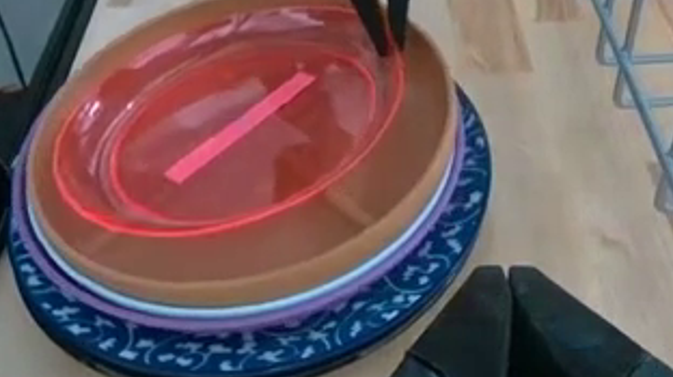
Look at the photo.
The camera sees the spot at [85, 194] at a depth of 307 mm.
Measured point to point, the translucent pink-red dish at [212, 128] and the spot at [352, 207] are 90 mm apart.
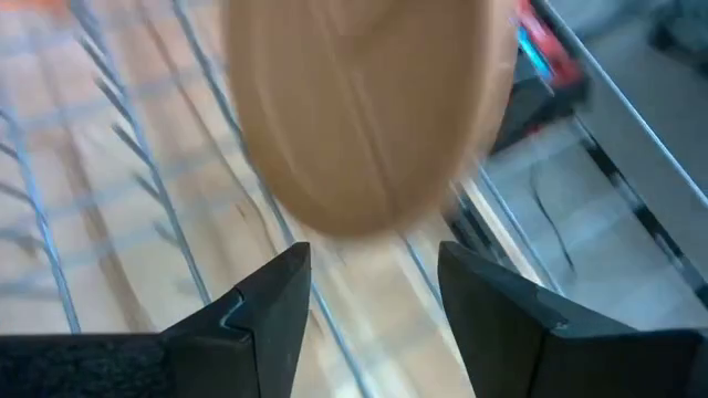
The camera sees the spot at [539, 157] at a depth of 1347 mm.
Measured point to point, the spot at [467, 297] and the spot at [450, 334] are 199 mm apart.
